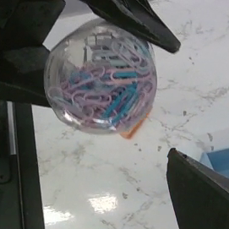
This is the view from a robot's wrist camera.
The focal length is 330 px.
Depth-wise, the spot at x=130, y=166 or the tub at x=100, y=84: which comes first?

The tub at x=100, y=84.

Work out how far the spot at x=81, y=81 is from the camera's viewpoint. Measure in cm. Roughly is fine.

17 cm.

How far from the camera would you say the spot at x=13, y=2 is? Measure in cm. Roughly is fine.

18 cm.

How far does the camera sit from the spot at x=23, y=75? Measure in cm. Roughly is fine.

21 cm.

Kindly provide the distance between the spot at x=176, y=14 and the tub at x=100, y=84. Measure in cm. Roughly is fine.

62 cm.

